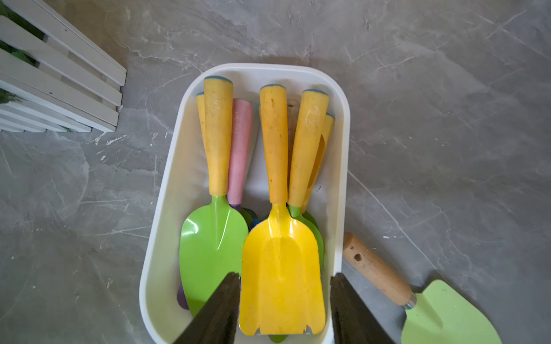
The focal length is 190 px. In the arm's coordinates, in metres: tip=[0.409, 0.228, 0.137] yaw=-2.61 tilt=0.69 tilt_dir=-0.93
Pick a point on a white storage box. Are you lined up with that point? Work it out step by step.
White storage box: pixel (184, 195)
Going straight down, the gripper lands at: (288, 254)
Offset right in the image ≈ -0.109 m
Offset up in the image ≈ 0.051 m
Image right, in the arm's axes = (cos(yaw), sin(yaw)) = (cos(-2.61), sin(-2.61)) = (-0.862, -0.507)
Image up, in the arm's axes = (-sin(yaw), cos(yaw)) = (0.507, -0.862)
Move = offset right · image right + offset up · image up = -0.109 · (-0.862, -0.507) + 0.051 · (0.507, -0.862) = (0.120, 0.011) m
New position = tip + move = (0.409, 0.228) + (0.120, 0.011) = (0.529, 0.239) m
Length of the move = √(0.120² + 0.011²) = 0.121 m
Lined up (within 0.02 m)? 0.121 ≥ 0.02, so no
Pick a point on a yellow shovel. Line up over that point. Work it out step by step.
Yellow shovel: pixel (282, 306)
Going straight down, the gripper lands at: (288, 254)
Offset right in the image ≈ -0.006 m
Offset up in the image ≈ -0.039 m
Image right, in the arm's axes = (cos(yaw), sin(yaw)) = (cos(-2.61), sin(-2.61)) = (-0.862, -0.507)
Image up, in the arm's axes = (-sin(yaw), cos(yaw)) = (0.507, -0.862)
Move = offset right · image right + offset up · image up = -0.006 · (-0.862, -0.507) + (-0.039) · (0.507, -0.862) = (-0.015, 0.037) m
New position = tip + move = (0.409, 0.228) + (-0.015, 0.037) = (0.394, 0.265) m
Length of the move = √((-0.015)² + 0.037²) = 0.040 m
Lined up already (within 0.02 m)? 0.040 ≥ 0.02, so no
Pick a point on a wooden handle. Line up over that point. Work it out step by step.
Wooden handle: pixel (370, 265)
Going straight down, the gripper lands at: (288, 254)
Offset right in the image ≈ 0.076 m
Offset up in the image ≈ -0.010 m
Image right, in the arm's axes = (cos(yaw), sin(yaw)) = (cos(-2.61), sin(-2.61)) = (-0.862, -0.507)
Image up, in the arm's axes = (-sin(yaw), cos(yaw)) = (0.507, -0.862)
Move = offset right · image right + offset up · image up = 0.076 · (-0.862, -0.507) + (-0.010) · (0.507, -0.862) = (-0.071, -0.030) m
New position = tip + move = (0.409, 0.228) + (-0.071, -0.030) = (0.338, 0.198) m
Length of the move = √((-0.071)² + (-0.030)²) = 0.077 m
Lined up already (within 0.02 m)? 0.077 ≥ 0.02, so no
